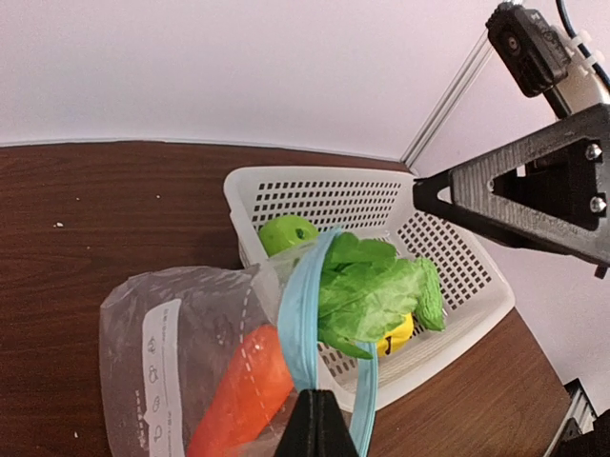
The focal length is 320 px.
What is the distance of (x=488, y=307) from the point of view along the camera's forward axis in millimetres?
377

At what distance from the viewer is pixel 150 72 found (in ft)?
1.319

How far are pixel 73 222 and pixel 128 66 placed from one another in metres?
0.247

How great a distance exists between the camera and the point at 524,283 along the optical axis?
60.4 centimetres

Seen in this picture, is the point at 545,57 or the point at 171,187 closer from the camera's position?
the point at 545,57

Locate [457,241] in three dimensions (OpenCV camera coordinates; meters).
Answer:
(0.220, 0.005, 0.459)

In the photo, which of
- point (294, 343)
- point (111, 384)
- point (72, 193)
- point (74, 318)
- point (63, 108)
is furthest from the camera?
point (63, 108)

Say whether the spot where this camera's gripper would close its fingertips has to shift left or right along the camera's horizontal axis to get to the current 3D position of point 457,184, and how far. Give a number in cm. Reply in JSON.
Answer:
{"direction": "right", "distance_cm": 5.3}

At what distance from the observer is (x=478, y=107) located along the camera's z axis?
27.00 inches

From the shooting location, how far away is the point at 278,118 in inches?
22.92

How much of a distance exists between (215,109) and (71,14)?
0.292 metres

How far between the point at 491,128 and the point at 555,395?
2.004ft

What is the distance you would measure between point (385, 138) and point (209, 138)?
0.433 metres

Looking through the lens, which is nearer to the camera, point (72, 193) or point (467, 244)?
point (72, 193)

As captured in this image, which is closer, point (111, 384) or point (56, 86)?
point (111, 384)

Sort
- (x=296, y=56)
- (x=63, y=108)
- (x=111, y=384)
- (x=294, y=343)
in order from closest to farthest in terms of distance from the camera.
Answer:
(x=294, y=343) → (x=111, y=384) → (x=63, y=108) → (x=296, y=56)

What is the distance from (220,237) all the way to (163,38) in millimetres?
310

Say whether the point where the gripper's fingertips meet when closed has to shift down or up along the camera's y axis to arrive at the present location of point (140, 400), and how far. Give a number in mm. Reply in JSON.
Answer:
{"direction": "down", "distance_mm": 79}

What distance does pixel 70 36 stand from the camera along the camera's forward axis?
0.296 metres

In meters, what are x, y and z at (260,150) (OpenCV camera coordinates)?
(-0.096, -0.159, 0.566)

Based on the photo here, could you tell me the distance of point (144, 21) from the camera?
339mm

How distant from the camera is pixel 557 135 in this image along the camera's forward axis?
3.76 inches

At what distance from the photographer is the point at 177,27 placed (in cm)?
37.1

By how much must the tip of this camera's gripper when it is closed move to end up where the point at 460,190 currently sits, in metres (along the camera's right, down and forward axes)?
(0.054, -0.070, 0.016)

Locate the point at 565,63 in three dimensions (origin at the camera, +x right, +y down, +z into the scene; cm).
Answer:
(13.3, -9.2, 11.5)

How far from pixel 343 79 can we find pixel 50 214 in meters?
0.547

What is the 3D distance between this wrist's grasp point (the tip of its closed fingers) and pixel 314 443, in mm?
28
